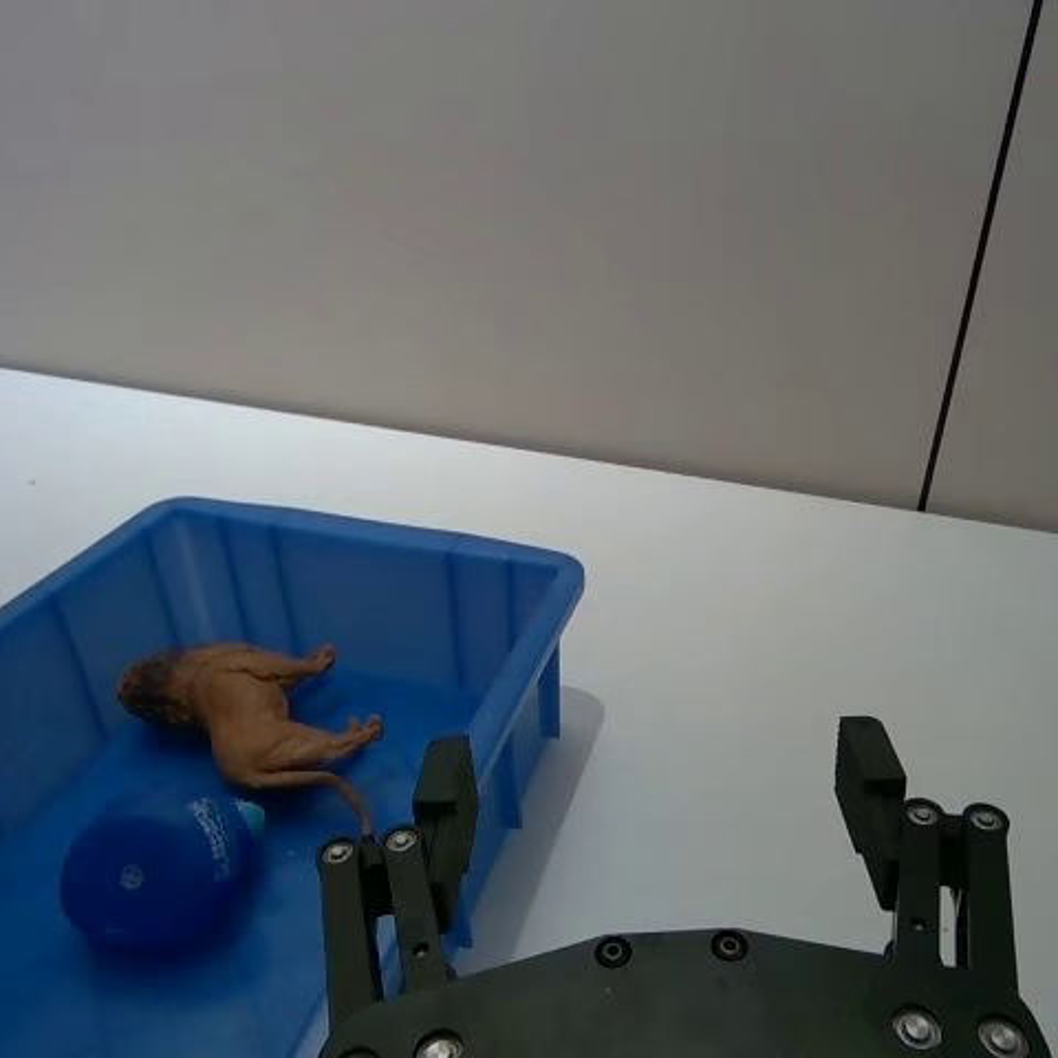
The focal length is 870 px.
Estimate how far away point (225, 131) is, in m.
0.518
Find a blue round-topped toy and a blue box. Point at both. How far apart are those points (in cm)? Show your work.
Blue round-topped toy: pixel (157, 871), depth ≈ 24.3 cm
Blue box: pixel (446, 622), depth ≈ 33.9 cm
Offset in the image plane ≈ 8.6 cm
Depth offset = 33.9 - 24.3 = 9.6 cm
Straight-line distance = √(offset in the image plane² + depth offset²) = √(8.6² + 9.6²) = 12.9 cm
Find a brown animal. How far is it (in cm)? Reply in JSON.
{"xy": [225, 688], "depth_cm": 30.7}
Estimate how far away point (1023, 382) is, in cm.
47.5
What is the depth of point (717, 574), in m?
0.446
